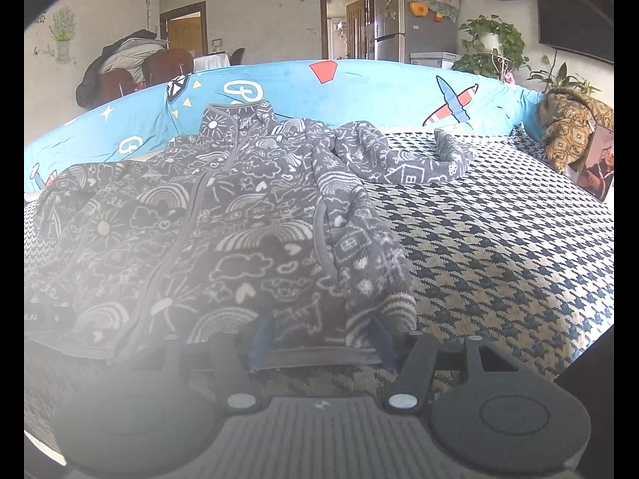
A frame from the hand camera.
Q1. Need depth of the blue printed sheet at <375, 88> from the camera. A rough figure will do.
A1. Looks like 496 mm.

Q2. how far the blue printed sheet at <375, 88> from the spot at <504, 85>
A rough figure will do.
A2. Roughly 376 mm.

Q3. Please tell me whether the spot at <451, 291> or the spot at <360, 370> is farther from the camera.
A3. The farther one is the spot at <451, 291>.

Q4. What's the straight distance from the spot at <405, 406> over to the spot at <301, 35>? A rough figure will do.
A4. It comes to 4389 mm.

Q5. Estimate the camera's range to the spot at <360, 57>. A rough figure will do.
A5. The spot at <360, 57> sits about 3467 mm away.

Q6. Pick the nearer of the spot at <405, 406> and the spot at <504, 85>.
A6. It looks like the spot at <405, 406> is nearer.

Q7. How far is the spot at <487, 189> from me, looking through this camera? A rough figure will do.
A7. Roughly 312 mm.

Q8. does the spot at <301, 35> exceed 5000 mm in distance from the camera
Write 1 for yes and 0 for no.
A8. 0

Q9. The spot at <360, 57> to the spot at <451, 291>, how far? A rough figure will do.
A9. That's roughly 4594 mm.

